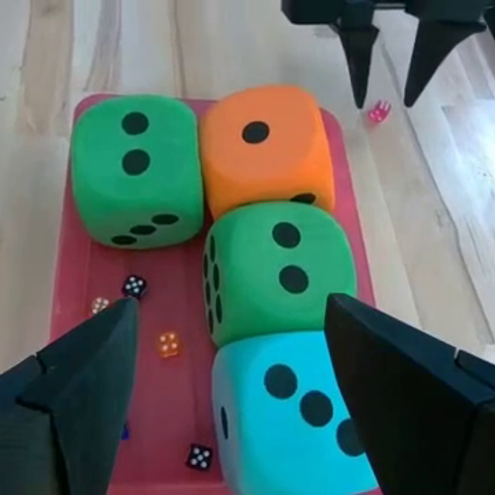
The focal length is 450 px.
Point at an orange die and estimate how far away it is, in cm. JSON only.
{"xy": [266, 158], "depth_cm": 27.0}
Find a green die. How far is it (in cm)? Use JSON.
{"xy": [278, 260], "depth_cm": 25.2}
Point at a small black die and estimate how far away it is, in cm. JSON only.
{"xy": [198, 461], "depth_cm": 27.5}
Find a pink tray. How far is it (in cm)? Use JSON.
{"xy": [168, 414], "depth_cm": 28.8}
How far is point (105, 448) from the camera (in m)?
0.081
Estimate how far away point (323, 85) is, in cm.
42.6
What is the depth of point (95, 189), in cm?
26.1
